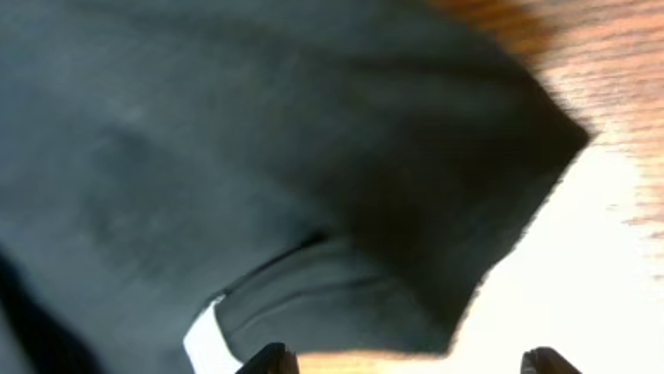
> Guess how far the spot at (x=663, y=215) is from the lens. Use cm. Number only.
15.1
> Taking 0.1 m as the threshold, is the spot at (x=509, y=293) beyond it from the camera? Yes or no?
Yes
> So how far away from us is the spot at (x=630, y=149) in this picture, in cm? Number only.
14.6
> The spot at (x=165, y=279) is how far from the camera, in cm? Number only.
22.4
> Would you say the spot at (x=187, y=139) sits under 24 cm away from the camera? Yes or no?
Yes
